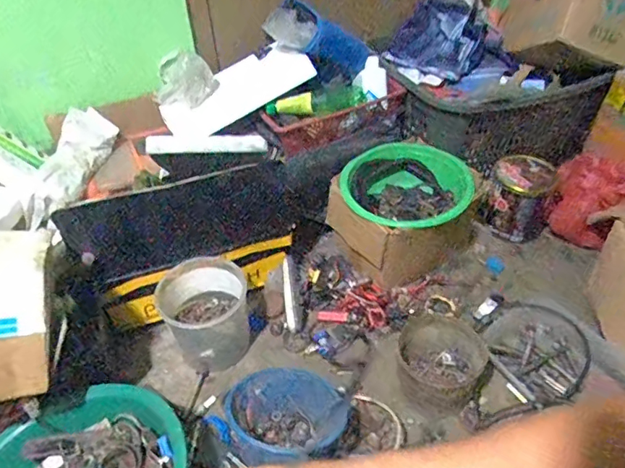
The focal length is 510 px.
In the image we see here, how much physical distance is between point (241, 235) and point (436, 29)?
25.70 inches

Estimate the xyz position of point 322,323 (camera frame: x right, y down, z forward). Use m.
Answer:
(0.022, 0.187, 1.066)

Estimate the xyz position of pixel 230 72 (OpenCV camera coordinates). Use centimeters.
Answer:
(-17.9, -35.3, 111.4)

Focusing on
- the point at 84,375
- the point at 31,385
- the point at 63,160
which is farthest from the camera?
the point at 63,160

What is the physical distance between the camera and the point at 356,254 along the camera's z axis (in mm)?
1110

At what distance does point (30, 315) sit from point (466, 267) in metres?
0.883

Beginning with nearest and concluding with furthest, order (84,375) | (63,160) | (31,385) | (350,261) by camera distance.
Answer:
(31,385), (84,375), (63,160), (350,261)

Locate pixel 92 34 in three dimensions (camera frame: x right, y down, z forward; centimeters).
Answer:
(-43.7, -39.7, 101.2)

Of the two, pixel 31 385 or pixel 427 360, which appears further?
pixel 427 360

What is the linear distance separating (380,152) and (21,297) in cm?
75.1

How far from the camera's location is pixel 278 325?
1.052 m

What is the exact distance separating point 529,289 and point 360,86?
0.593m

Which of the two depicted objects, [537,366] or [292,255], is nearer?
[537,366]

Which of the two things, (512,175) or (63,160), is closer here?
(63,160)

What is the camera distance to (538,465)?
0.339 m

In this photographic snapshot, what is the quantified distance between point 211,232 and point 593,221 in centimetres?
85.7

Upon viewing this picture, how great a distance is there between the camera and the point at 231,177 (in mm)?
914

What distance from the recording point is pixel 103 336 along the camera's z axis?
3.080 feet

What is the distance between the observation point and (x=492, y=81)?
112.9cm

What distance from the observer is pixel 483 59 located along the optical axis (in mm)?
1121

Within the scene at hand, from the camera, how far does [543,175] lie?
3.829ft

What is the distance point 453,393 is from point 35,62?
1.025 m

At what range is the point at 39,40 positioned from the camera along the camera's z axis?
993 mm
